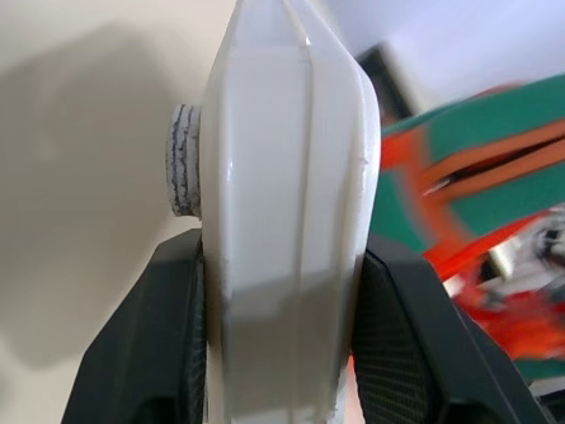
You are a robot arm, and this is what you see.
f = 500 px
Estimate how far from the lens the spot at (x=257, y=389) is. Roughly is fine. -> 9 centimetres.
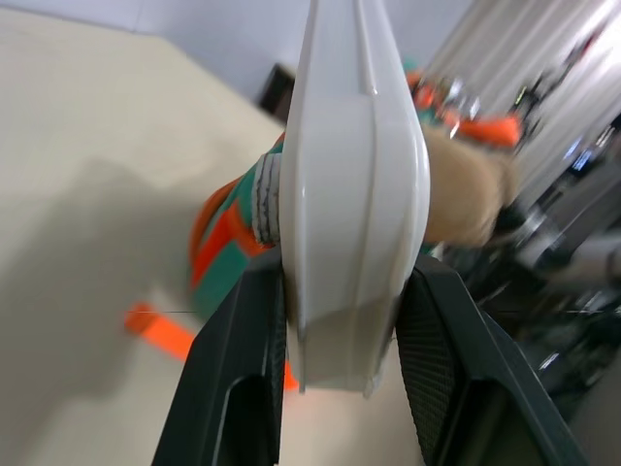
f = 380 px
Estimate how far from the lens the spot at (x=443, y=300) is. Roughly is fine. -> 7 centimetres.
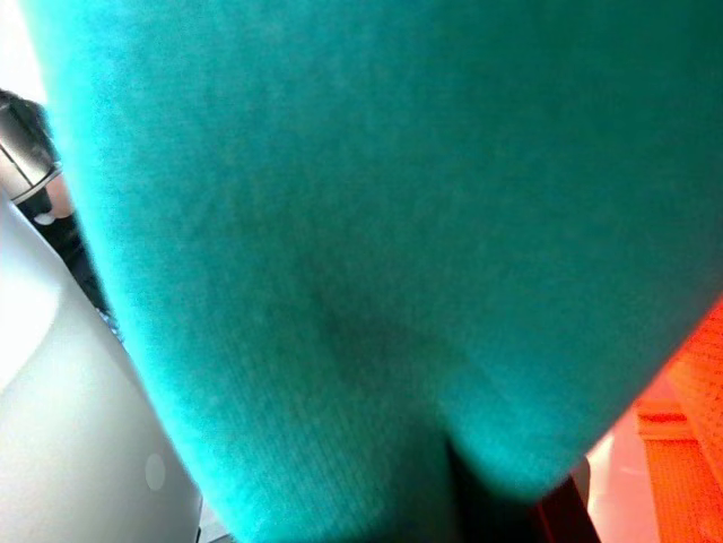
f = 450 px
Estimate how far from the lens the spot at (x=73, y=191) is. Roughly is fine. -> 5 centimetres.
